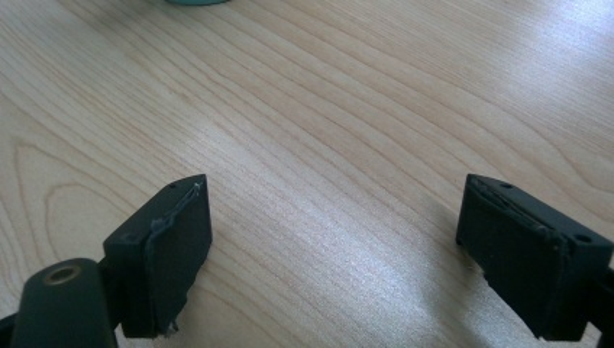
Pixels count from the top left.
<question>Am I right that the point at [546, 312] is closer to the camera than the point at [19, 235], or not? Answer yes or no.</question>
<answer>Yes</answer>
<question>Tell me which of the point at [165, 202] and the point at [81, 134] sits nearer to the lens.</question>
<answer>The point at [165, 202]</answer>
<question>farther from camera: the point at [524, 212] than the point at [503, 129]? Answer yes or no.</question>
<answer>No</answer>
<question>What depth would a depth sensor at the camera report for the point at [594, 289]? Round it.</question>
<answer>About 2 inches</answer>
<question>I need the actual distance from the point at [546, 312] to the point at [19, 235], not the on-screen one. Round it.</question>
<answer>About 6 inches</answer>
